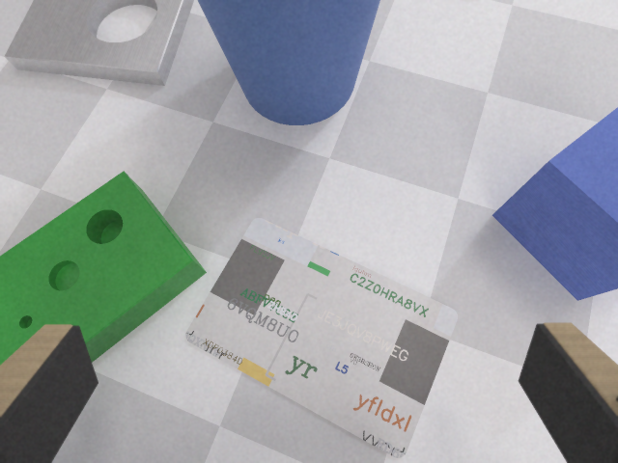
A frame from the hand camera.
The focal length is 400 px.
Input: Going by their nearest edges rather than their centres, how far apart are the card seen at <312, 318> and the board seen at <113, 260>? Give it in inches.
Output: about 0.2 inches
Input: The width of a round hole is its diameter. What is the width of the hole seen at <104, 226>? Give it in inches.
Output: about 0.5 inches
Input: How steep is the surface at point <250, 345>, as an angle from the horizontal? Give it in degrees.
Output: about 0°
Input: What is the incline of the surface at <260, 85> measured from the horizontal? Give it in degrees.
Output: about 82°
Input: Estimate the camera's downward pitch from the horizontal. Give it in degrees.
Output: about 70°
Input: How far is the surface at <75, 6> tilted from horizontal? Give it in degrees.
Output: about 0°
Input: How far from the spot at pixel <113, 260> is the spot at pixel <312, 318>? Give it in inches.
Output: about 2.9 inches
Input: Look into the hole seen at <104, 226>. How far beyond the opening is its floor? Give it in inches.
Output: about 0.4 inches
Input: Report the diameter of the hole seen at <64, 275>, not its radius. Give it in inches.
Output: about 0.4 inches
